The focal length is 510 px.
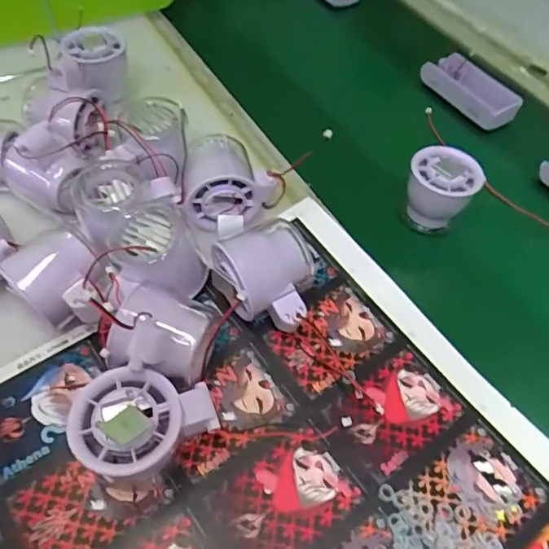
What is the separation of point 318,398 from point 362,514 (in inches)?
2.98

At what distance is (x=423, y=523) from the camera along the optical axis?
0.981 feet

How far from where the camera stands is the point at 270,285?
0.346 metres

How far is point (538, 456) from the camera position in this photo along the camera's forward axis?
327 mm

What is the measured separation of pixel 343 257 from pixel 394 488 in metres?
0.175

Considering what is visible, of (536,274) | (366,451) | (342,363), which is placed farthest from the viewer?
(536,274)

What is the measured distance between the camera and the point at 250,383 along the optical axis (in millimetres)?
347

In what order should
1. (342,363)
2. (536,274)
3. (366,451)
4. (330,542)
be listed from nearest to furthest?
(330,542), (366,451), (342,363), (536,274)

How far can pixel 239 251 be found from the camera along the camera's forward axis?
34.8 cm

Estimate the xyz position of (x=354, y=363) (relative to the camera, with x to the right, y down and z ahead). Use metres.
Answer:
(0.057, 0.063, 0.360)

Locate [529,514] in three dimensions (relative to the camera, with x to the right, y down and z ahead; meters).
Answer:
(0.154, 0.145, 0.306)

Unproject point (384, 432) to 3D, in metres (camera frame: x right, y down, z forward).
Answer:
(0.072, 0.103, 0.332)

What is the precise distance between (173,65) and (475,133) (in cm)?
34.9

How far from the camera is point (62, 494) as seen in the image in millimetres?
300

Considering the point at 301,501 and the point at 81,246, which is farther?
the point at 81,246

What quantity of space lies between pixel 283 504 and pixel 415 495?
0.081 metres

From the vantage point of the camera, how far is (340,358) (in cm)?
36.1

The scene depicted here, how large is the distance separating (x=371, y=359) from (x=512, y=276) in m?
0.261

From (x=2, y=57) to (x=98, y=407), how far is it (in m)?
0.453

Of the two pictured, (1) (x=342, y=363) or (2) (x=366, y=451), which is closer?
(2) (x=366, y=451)

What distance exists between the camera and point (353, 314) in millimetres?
381

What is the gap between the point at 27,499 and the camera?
11.73 inches

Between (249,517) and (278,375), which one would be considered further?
(278,375)
